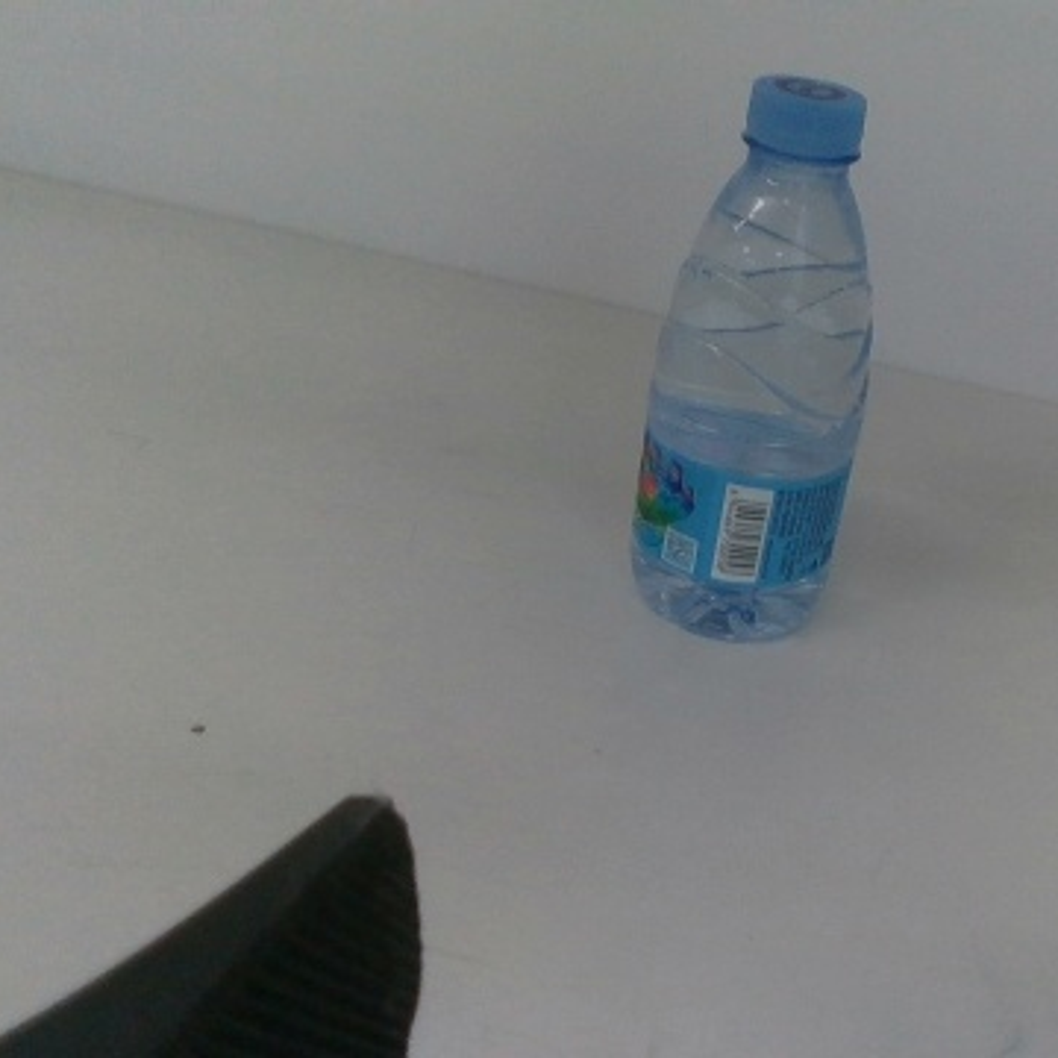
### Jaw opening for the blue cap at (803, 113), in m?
0.030m

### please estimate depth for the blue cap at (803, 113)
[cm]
35.0cm

